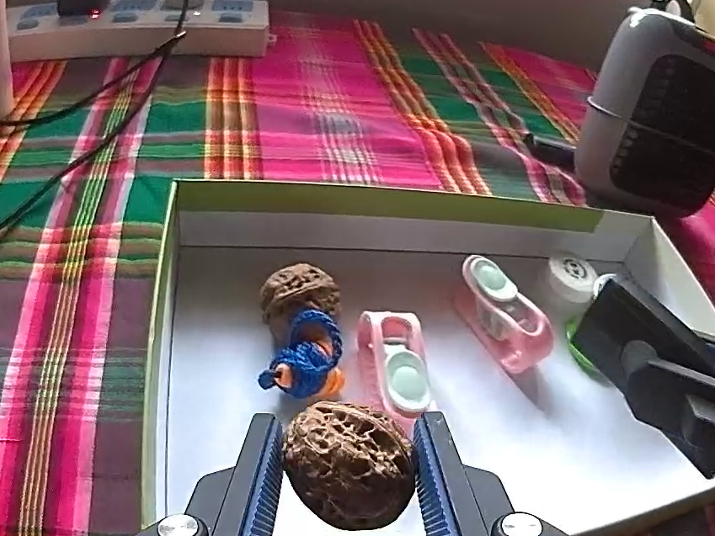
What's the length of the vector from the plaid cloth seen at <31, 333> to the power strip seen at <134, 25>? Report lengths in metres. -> Roughly 0.264 metres in a straight line.
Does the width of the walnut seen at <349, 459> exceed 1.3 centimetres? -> yes
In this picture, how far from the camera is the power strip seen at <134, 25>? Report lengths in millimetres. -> It's about 323 millimetres away.
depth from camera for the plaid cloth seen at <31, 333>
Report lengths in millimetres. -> The plaid cloth seen at <31, 333> sits about 173 millimetres away.
